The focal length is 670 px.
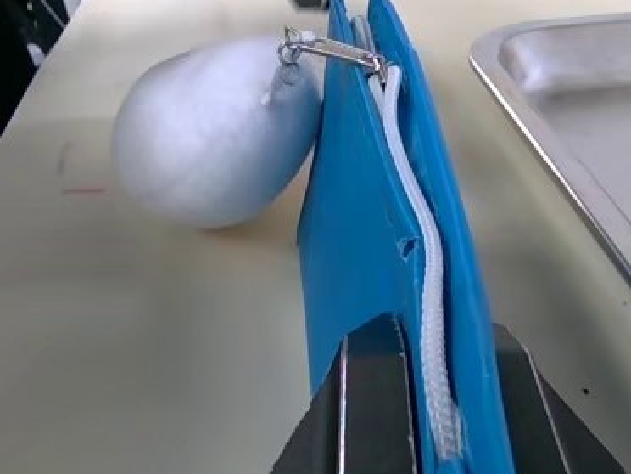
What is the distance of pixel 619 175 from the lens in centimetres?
24.1

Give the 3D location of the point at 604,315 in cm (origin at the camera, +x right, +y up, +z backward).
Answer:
(8.2, -2.2, -18.3)

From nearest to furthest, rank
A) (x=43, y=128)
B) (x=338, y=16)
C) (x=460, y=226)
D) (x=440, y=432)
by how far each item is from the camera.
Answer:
1. (x=440, y=432)
2. (x=460, y=226)
3. (x=338, y=16)
4. (x=43, y=128)

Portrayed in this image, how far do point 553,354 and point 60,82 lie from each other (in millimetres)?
282

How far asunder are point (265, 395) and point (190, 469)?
2.7 centimetres

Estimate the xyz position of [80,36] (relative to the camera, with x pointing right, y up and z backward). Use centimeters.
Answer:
(-13.5, 11.5, -40.0)

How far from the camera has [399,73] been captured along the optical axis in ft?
0.411

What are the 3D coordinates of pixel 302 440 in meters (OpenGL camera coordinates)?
(-0.001, -0.021, -0.068)

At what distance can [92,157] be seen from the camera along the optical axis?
0.918 ft

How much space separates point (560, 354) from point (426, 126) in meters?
0.093

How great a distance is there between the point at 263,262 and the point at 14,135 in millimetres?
157

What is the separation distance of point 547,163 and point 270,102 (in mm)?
96

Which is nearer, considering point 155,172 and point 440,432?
point 440,432

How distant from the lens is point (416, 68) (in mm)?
122

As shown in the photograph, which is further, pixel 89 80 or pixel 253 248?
pixel 89 80

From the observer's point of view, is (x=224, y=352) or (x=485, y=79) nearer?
(x=224, y=352)

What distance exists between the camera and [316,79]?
18.2cm

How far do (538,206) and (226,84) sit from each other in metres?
0.115

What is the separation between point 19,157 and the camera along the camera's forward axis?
11.24 inches

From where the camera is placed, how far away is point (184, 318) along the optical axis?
0.195 metres

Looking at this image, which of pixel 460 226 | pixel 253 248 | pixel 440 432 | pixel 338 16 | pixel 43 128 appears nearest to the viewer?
pixel 440 432

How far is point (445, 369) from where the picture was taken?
7.0 centimetres

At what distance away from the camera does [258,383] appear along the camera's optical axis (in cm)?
17.2
